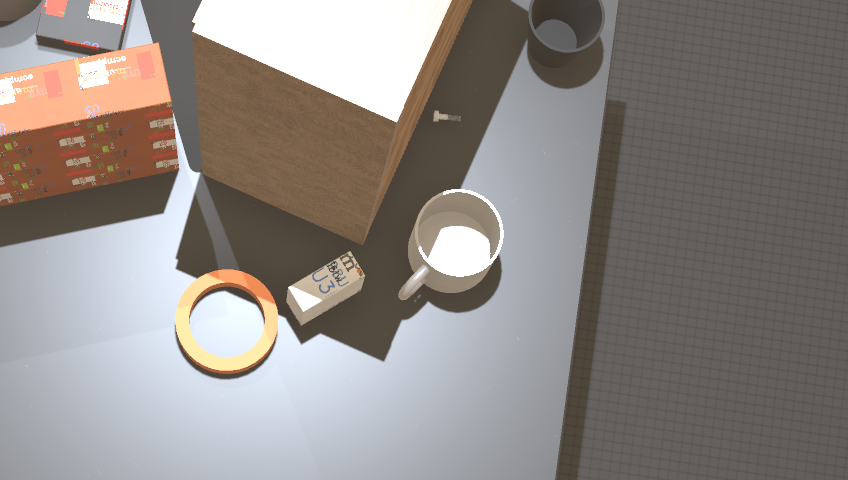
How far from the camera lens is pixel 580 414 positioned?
10.503 feet

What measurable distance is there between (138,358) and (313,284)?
20.4 centimetres

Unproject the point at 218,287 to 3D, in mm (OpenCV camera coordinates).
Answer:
(-208, 48, 2361)

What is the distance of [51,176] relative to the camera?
2282mm

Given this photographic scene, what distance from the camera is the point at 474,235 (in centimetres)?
238.8

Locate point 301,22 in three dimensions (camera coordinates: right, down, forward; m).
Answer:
(-0.099, -0.175, 1.875)

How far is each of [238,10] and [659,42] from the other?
1.521 metres

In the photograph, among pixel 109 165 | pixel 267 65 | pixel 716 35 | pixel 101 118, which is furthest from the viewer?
pixel 716 35

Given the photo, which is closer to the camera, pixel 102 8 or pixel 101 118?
pixel 101 118

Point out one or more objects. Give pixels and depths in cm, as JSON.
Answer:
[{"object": "mug", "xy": [453, 242], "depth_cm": 238.5}, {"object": "box", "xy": [325, 288], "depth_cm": 227.9}]

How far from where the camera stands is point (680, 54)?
331.0cm

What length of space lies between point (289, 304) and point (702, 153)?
1.091m

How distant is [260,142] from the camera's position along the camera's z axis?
2135 millimetres

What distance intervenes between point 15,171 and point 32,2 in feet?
0.758

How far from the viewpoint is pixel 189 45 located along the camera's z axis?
240.6 cm

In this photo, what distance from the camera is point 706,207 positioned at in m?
3.271

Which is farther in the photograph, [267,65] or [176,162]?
[176,162]

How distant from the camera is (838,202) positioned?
3287mm
